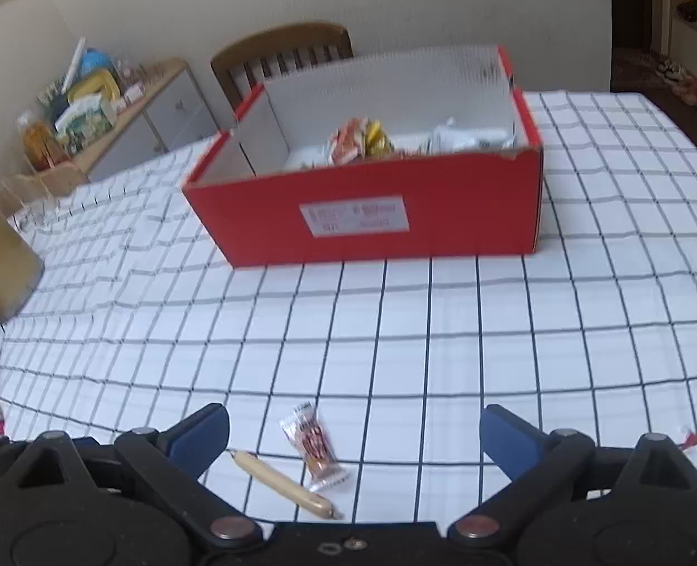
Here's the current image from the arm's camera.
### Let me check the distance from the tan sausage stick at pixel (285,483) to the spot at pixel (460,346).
approximately 14.9 cm

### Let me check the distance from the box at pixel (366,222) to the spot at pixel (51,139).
approximately 82.7 cm

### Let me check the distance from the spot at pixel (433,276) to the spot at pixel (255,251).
approximately 15.8 cm

